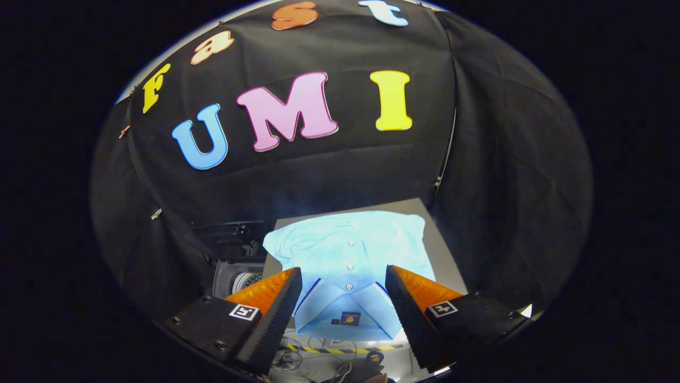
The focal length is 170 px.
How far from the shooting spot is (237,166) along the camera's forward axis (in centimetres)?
66.1

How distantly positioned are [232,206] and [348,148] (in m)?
0.689

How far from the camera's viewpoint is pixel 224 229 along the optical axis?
0.464 m

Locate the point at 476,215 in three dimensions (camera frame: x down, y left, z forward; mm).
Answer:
(90, -623, 649)

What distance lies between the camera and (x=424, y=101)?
55.1 cm

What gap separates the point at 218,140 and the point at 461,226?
1.261 metres

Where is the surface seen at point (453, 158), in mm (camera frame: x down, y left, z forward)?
(-223, -534, 715)

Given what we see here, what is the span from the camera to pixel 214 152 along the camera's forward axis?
0.591 meters

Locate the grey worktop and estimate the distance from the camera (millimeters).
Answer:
(443, 255), 281 millimeters

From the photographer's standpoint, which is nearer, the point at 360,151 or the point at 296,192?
the point at 360,151

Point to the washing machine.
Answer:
[234, 276]

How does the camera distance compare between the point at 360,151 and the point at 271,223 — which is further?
the point at 271,223

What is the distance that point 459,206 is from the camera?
754mm

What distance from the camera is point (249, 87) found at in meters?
0.448

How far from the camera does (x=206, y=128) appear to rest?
510mm

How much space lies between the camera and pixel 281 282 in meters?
0.113

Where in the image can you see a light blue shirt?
[345, 242]

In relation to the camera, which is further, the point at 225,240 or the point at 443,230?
the point at 443,230

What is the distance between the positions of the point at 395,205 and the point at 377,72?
55.3cm

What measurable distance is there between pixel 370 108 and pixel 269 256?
0.647 metres
